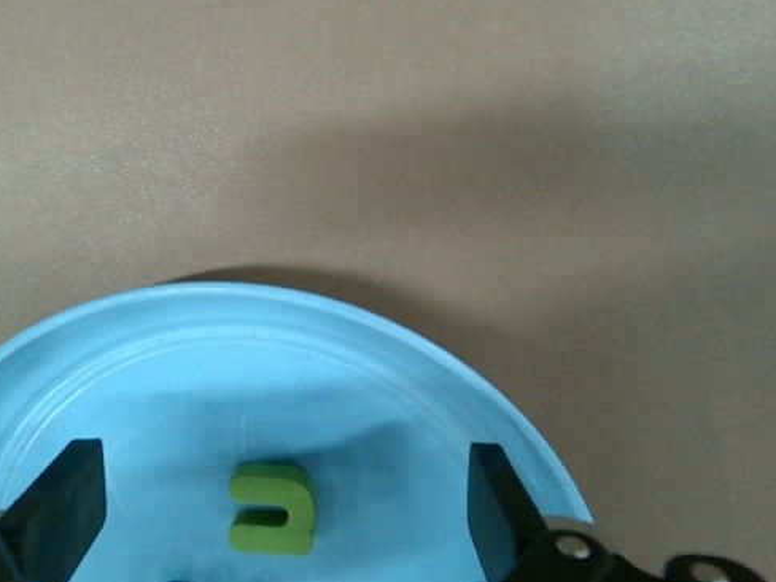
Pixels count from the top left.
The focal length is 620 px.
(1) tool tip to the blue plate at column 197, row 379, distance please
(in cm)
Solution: 3.7
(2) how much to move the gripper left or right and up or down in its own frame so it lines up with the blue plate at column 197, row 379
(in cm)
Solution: left 2.6, up 2.3
